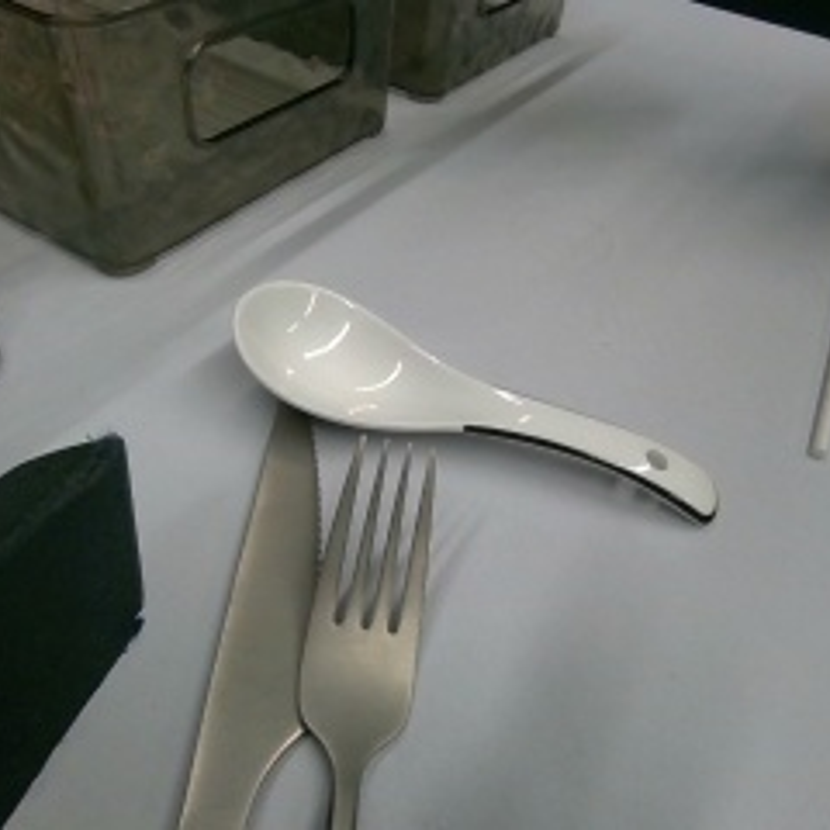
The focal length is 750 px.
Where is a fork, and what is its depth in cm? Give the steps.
Position in the image: (357, 683)
Opposite edges: (310, 629), (416, 643)
Apparent size = √((416 − 310)² + (643 − 629)²) = 107 px
Actual size ≈ 2.3 cm
Distance from the camera = focal length × actual size / apparent size = 750 × 2.3 / 107 = 16.1 cm
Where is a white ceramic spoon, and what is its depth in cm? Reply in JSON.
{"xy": [319, 351], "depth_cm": 20.7}
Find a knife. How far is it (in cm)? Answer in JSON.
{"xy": [250, 710], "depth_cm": 14.7}
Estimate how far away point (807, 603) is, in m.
0.184
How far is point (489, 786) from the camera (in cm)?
14.4
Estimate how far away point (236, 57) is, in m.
0.346
